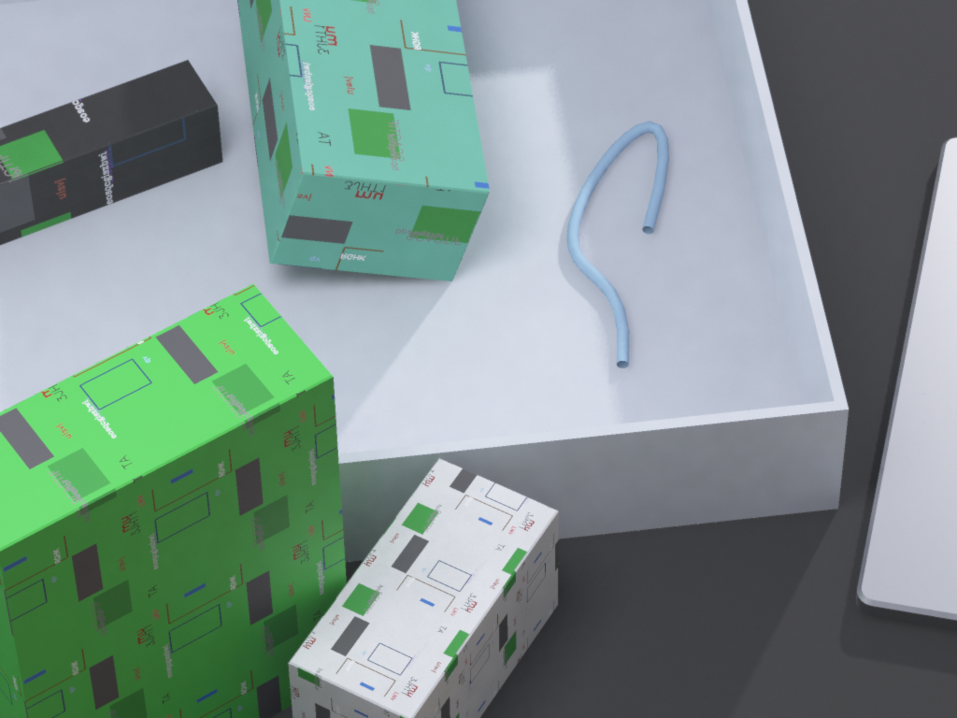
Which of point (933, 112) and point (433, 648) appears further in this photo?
point (933, 112)

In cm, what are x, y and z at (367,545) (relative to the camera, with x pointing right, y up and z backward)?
(-5.2, -8.8, -174.2)

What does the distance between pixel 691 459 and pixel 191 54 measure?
1.327ft

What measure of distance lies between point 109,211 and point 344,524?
0.841 feet

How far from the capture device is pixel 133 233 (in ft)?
6.171

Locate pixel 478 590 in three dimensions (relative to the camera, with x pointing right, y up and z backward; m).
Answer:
(0.000, -0.103, -1.647)

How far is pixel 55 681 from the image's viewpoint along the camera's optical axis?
157.1 cm

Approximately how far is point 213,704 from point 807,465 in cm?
30.4

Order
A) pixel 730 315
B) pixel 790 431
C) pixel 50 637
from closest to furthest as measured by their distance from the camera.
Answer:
pixel 50 637 < pixel 790 431 < pixel 730 315

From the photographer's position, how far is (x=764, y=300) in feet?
6.062

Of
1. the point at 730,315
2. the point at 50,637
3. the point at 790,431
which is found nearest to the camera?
the point at 50,637

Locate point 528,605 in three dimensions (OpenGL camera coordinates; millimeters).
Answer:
(23, -112, -1690)

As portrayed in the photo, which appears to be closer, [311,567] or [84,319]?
[311,567]

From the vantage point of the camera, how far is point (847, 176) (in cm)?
190.5

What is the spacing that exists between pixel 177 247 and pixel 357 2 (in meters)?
0.154

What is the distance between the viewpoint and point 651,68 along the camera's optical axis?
195.2 cm

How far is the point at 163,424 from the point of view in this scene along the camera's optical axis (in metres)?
1.528

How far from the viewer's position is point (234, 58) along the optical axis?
6.431 ft

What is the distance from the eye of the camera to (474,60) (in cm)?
195.8

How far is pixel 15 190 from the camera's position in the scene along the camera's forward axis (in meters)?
1.852

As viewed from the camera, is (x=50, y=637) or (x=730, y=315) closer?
(x=50, y=637)

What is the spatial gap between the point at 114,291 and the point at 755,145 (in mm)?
331

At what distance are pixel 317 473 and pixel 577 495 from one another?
7.43 inches
